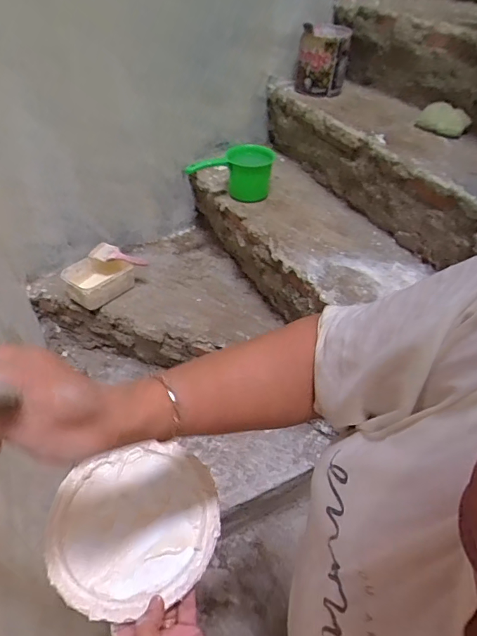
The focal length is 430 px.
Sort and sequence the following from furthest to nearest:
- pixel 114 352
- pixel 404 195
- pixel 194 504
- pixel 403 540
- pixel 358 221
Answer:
pixel 114 352, pixel 358 221, pixel 404 195, pixel 194 504, pixel 403 540

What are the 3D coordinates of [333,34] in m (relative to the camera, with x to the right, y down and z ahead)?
(0.254, -0.761, 1.142)

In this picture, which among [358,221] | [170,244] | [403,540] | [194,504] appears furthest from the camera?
[170,244]

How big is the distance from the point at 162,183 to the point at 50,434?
117.6 cm

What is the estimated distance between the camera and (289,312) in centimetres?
108.3

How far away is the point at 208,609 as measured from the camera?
3.395 feet

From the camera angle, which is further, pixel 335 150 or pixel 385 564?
pixel 335 150

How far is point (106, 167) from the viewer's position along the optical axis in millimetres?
1207

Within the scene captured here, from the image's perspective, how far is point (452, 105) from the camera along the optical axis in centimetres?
104.3

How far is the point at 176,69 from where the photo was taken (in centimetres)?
109.8

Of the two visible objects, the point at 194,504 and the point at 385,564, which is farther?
the point at 194,504

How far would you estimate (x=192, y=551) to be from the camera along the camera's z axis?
44.3 cm

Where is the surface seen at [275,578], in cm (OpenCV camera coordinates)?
(9.7, 68.3, 114.6)

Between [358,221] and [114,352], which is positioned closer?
[358,221]

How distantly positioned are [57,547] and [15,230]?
948 millimetres

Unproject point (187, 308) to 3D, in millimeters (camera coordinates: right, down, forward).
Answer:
(-145, -28, 1206)

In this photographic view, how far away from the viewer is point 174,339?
1.147m

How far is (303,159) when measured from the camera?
48.09 inches

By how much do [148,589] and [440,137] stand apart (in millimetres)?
1105

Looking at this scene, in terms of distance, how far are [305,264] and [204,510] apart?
0.657 metres

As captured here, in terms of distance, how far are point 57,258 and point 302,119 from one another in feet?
2.651

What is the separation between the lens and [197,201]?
137.8 cm

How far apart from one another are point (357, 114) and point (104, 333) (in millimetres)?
922
